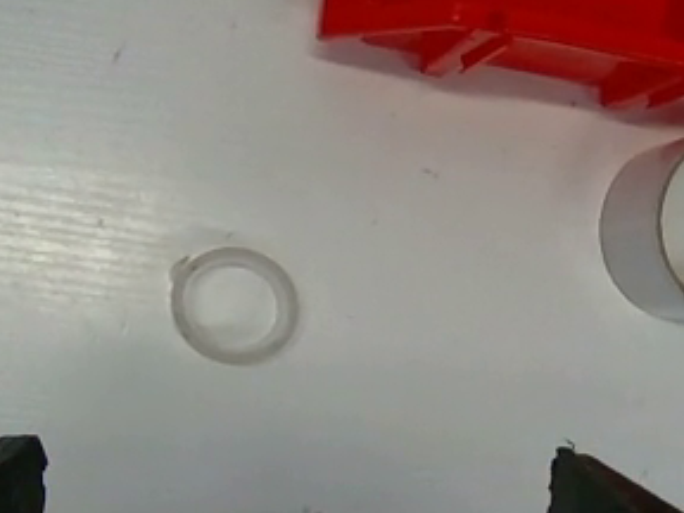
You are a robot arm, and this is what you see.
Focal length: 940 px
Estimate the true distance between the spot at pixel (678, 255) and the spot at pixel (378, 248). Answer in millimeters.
150 millimeters

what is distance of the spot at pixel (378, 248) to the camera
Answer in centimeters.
41.8 centimeters

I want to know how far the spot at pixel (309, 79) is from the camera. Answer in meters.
0.415 meters

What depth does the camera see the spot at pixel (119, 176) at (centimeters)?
39.4 centimeters

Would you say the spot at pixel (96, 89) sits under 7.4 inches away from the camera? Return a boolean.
false

